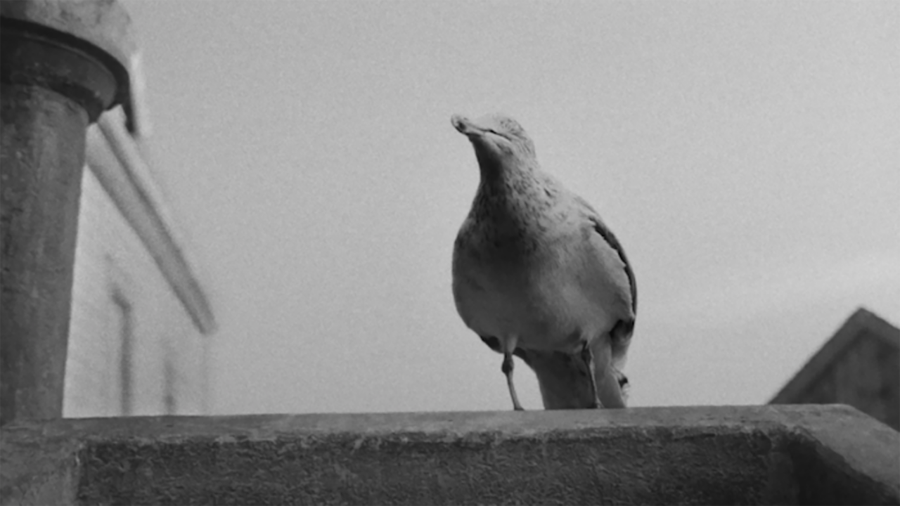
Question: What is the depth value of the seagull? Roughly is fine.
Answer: I'd say 143 cm.

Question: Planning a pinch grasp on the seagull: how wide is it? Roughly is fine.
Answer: Probably around 20 cm.

